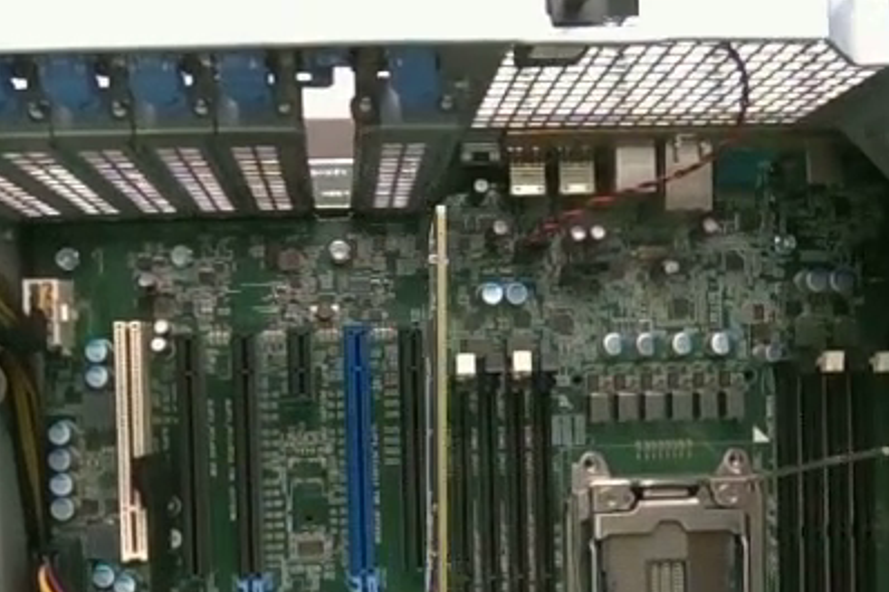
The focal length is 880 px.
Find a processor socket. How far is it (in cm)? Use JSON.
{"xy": [664, 550], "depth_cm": 33.4}
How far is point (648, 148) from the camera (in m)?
0.306
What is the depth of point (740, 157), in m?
0.324
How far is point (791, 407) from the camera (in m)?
0.336
